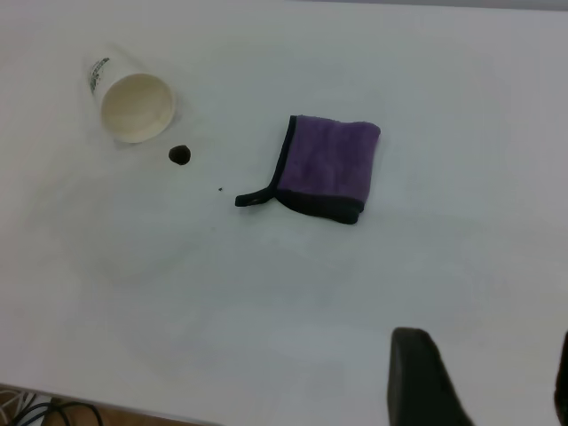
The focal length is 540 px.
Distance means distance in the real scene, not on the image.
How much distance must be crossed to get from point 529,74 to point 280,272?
0.39m

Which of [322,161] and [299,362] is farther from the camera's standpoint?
[322,161]

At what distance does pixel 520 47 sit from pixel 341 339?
0.44m

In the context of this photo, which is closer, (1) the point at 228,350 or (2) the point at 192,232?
(1) the point at 228,350

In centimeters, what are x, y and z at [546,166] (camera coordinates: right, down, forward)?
(28.2, -5.4, 57.6)

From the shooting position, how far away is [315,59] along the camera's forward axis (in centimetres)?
70.3

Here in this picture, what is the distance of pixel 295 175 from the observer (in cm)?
58.7

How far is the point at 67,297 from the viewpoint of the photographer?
0.55m

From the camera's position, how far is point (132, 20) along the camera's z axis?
0.79m

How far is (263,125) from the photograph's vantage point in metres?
0.65

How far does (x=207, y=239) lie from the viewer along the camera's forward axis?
1.867 feet

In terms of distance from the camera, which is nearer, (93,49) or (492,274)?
(492,274)

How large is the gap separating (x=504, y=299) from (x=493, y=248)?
0.179 ft

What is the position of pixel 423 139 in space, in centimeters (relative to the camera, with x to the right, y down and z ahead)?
(16.4, -8.8, 61.3)

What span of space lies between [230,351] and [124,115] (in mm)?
326

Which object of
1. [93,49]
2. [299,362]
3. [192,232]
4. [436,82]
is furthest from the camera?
[93,49]

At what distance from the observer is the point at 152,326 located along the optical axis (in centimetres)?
52.1

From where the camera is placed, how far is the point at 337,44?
714mm

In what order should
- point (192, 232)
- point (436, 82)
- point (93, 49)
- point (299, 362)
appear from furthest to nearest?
point (93, 49) > point (436, 82) > point (192, 232) > point (299, 362)

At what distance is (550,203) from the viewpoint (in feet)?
1.81

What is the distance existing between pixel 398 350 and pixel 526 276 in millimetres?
450

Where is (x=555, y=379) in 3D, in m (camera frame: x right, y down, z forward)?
(0.233, 0.137, 0.459)

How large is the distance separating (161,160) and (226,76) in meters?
0.15
